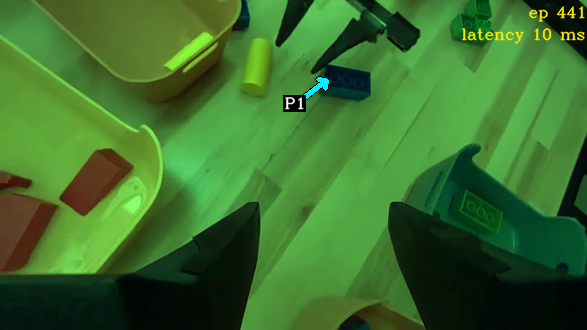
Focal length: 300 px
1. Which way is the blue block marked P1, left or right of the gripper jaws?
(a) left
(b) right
(b)
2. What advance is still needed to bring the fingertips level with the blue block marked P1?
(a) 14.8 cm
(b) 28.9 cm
(b)
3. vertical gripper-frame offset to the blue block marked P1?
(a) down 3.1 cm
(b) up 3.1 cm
(b)
